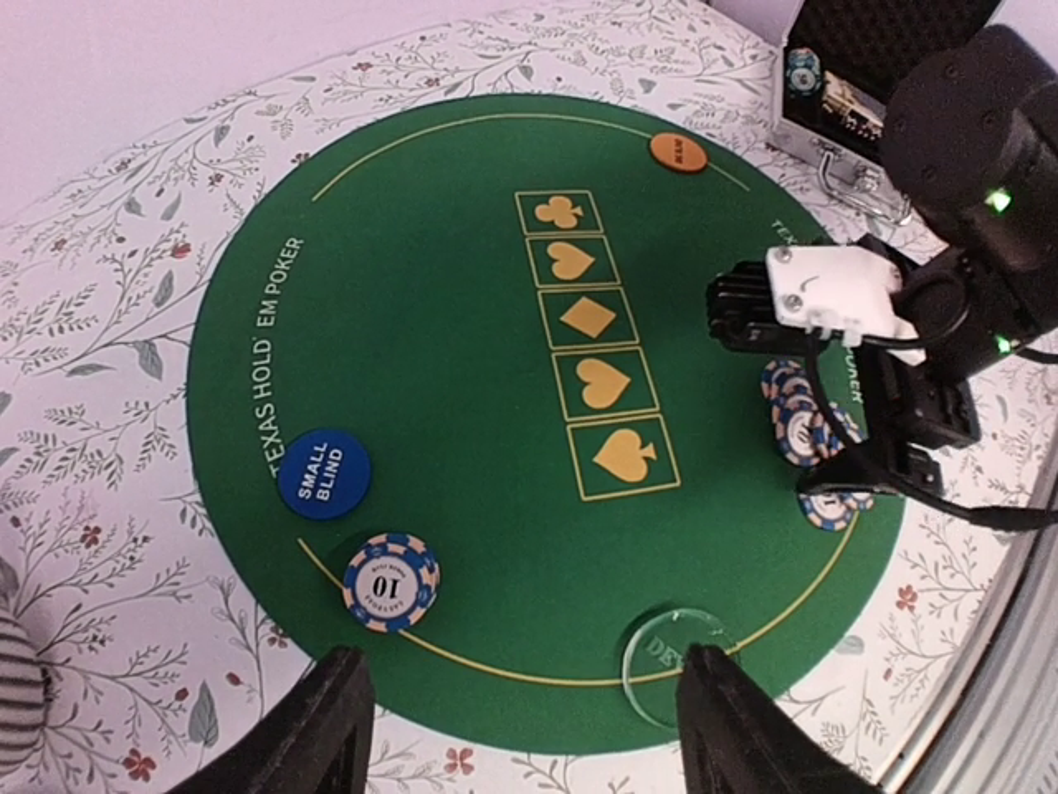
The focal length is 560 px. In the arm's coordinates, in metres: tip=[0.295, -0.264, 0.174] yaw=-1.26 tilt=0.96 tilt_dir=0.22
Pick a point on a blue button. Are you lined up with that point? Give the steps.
Blue button: pixel (323, 470)
Going straight down, the gripper lands at: (481, 675)
Offset right in the image ≈ -0.082 m
Offset up in the image ≈ 0.097 m
Image right, in the arm's axes = (cos(yaw), sin(yaw)) = (cos(-1.26), sin(-1.26)) = (0.306, -0.952)
Image up, in the arm's axes = (-sin(yaw), cos(yaw)) = (0.952, 0.306)
Move = offset right × image right + offset up × image up = -0.082 × (0.306, -0.952) + 0.097 × (0.952, 0.306) = (0.067, 0.108) m
Goal = tip + move = (0.295, -0.264) + (0.067, 0.108) = (0.362, -0.156) m
Distance to move = √(0.067² + 0.108²) = 0.127 m
Lined up (within 0.02 m)? 0.127 ≥ 0.02, so no
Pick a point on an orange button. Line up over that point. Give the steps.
Orange button: pixel (680, 151)
Going straight down, the gripper lands at: (481, 675)
Offset right in the image ≈ 0.150 m
Offset up in the image ≈ 0.379 m
Image right, in the arm's axes = (cos(yaw), sin(yaw)) = (cos(-1.26), sin(-1.26)) = (0.306, -0.952)
Image up, in the arm's axes = (-sin(yaw), cos(yaw)) = (0.952, 0.306)
Move = offset right × image right + offset up × image up = 0.150 × (0.306, -0.952) + 0.379 × (0.952, 0.306) = (0.407, -0.027) m
Goal = tip + move = (0.295, -0.264) + (0.407, -0.027) = (0.702, -0.291) m
Distance to move = √(0.407² + (-0.027)²) = 0.408 m
Lined up already (within 0.02 m)? 0.408 ≥ 0.02, so no
